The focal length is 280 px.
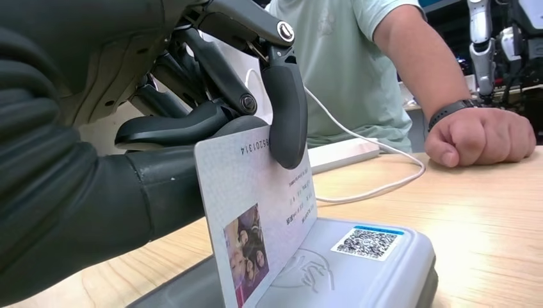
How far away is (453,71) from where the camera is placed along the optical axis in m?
0.384

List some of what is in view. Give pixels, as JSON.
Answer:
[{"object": "card reader", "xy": [358, 270]}, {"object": "ID card", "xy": [259, 212]}]

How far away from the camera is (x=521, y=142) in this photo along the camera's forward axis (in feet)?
0.872

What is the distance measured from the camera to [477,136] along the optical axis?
10.36 inches

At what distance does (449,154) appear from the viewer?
277mm
